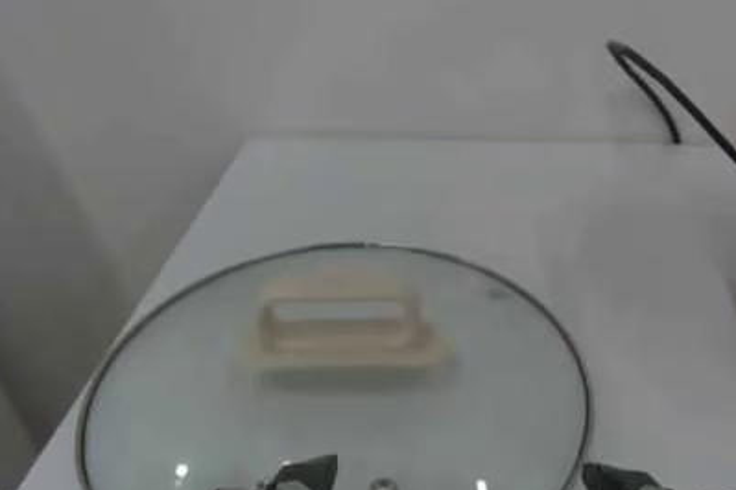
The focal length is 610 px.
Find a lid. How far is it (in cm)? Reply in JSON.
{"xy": [371, 354], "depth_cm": 32.8}
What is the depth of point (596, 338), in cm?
39.3
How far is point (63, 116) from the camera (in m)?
0.624
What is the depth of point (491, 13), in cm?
56.6
